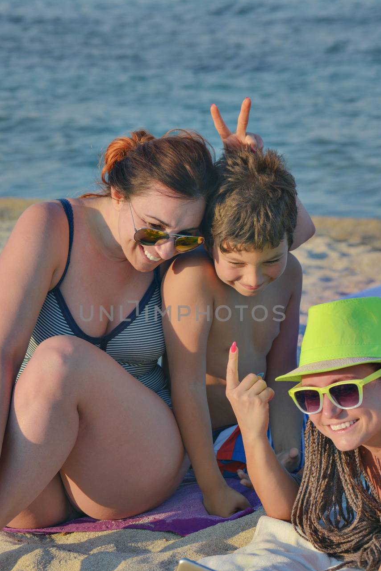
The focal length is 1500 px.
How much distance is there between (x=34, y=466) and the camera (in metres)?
5.11

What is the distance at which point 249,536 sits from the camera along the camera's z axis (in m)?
5.55

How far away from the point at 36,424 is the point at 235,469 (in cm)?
190

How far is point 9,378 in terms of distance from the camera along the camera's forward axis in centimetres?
534

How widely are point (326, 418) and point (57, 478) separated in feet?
5.21

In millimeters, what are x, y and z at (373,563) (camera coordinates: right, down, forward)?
(560, 850, 4588)

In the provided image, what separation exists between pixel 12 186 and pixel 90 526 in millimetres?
13719

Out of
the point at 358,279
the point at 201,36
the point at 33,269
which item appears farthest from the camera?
the point at 201,36

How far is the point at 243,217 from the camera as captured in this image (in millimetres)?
5632

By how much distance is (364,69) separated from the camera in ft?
96.4

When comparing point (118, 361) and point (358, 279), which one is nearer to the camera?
point (118, 361)

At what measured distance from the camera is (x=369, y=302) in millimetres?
4652

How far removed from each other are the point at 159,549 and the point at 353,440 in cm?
133

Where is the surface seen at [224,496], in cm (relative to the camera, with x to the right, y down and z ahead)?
(14, 85, 607)

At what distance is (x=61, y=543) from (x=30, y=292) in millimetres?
992

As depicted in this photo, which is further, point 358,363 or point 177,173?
point 177,173

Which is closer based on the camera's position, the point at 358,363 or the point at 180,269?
the point at 358,363

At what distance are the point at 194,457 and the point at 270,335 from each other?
0.84 metres

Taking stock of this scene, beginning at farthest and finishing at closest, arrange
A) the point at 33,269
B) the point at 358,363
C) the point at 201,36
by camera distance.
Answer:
the point at 201,36 → the point at 33,269 → the point at 358,363

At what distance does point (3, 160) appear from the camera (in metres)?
21.7

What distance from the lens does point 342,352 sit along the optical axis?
177 inches

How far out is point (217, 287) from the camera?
6.15 metres

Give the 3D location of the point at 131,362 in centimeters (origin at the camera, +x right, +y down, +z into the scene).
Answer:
(-25, 32, 628)
